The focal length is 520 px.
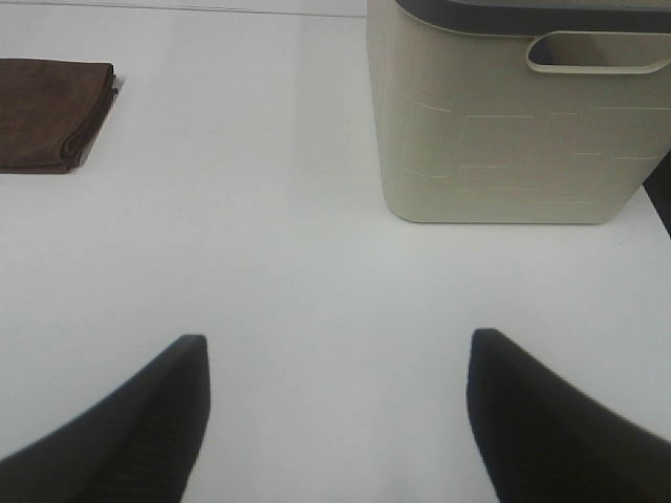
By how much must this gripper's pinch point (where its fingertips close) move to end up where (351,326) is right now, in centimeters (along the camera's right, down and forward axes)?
(1.2, 4.0, 28.1)

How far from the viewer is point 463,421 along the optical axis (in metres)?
0.356

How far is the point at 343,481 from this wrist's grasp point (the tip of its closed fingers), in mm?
243

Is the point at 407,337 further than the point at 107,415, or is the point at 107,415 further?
the point at 407,337

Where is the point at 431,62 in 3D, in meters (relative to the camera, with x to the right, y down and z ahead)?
(0.061, -0.110, 0.338)

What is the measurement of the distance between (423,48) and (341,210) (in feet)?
0.597

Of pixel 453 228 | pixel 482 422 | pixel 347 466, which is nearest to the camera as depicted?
pixel 482 422

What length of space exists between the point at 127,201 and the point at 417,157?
26.5 cm

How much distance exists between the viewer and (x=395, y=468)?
0.335 meters

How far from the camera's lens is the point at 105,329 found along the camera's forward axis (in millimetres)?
394

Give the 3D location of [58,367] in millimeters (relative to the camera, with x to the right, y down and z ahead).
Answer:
(-196, 94, 373)

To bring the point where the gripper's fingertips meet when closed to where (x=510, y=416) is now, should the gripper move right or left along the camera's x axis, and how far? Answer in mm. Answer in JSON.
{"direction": "right", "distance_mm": 32}

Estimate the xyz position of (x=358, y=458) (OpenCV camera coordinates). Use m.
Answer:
(0.014, 0.145, 0.339)

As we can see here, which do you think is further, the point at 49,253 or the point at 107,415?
the point at 49,253

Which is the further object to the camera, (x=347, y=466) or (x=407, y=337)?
(x=407, y=337)

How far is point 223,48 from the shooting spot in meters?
0.656

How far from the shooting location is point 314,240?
0.457 m

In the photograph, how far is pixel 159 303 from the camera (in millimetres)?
410

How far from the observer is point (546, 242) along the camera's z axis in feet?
1.514

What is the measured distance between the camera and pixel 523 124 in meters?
0.371

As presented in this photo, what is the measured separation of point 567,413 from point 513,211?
391mm

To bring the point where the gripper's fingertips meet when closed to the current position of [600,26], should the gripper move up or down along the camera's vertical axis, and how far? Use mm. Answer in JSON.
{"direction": "up", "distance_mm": 150}

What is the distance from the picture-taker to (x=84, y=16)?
2.276 ft

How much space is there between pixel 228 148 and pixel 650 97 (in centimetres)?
36.6

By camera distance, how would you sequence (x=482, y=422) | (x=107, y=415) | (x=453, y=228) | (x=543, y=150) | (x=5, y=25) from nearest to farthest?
(x=107, y=415)
(x=482, y=422)
(x=543, y=150)
(x=453, y=228)
(x=5, y=25)

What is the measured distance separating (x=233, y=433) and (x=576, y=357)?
0.251 metres

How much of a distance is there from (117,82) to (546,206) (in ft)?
1.563
